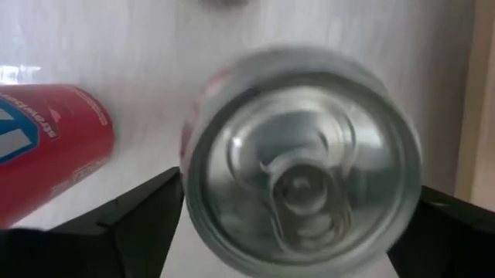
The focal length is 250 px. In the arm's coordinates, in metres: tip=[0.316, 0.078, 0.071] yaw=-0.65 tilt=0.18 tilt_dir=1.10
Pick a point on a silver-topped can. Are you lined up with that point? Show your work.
Silver-topped can: pixel (302, 157)
Going straight down, the gripper lands at: (269, 181)
Error right in the image ≈ 0.006 m
Error up in the image ≈ 0.020 m
Image right, in the arm's axes = (cos(yaw), sin(yaw)) = (cos(-0.65), sin(-0.65)) = (0.796, -0.605)
Image up, in the arm's axes = (-sin(yaw), cos(yaw)) = (0.605, 0.796)
Move = error right * image right + error up * image up = 0.006 * (0.796, -0.605) + 0.020 * (0.605, 0.796) = (0.017, 0.012) m
Target = tip + move = (0.316, 0.078) + (0.017, 0.012) = (0.333, 0.090) m
Distance to move = sqrt(0.017^2 + 0.012^2) = 0.021 m
Lined up (within 0.02 m)? 0.021 >= 0.02, so no
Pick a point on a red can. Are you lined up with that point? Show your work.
Red can: pixel (57, 137)
Going straight down, the gripper lands at: (269, 181)
Error right in the image ≈ -0.103 m
Error up in the image ≈ 0.016 m
Image right, in the arm's axes = (cos(yaw), sin(yaw)) = (cos(-0.65), sin(-0.65)) = (0.796, -0.605)
Image up, in the arm's axes = (-sin(yaw), cos(yaw)) = (0.605, 0.796)
Move = error right * image right + error up * image up = -0.103 * (0.796, -0.605) + 0.016 * (0.605, 0.796) = (-0.072, 0.075) m
Target = tip + move = (0.316, 0.078) + (-0.072, 0.075) = (0.244, 0.153) m
Distance to move = sqrt((-0.072)^2 + 0.075^2) = 0.104 m
Lined up (within 0.02 m)? 0.104 >= 0.02, so no
